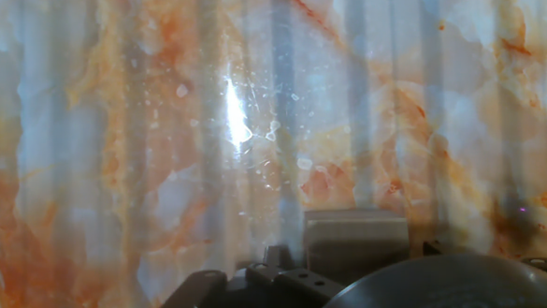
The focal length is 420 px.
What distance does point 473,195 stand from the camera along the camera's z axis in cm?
25.2

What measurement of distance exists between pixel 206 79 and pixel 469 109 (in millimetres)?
160

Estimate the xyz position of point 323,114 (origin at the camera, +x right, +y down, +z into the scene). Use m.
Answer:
(0.030, -0.024, 0.255)

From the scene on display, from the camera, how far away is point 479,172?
0.828ft

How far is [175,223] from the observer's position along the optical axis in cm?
25.4

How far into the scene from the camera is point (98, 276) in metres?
0.253

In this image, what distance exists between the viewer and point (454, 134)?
253mm

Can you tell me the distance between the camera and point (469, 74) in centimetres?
25.5

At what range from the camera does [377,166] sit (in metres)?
0.253

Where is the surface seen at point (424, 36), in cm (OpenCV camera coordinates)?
(9.2, -7.2, 25.6)

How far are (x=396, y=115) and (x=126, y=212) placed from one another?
17.2 centimetres

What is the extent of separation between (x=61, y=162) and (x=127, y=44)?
8.1 cm

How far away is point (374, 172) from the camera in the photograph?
253mm

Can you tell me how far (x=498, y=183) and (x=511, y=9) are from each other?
0.105 metres

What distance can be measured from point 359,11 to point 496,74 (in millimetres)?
91

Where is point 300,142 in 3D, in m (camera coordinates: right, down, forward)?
(0.016, -0.007, 0.254)

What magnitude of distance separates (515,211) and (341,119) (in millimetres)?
117

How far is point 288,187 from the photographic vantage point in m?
0.253
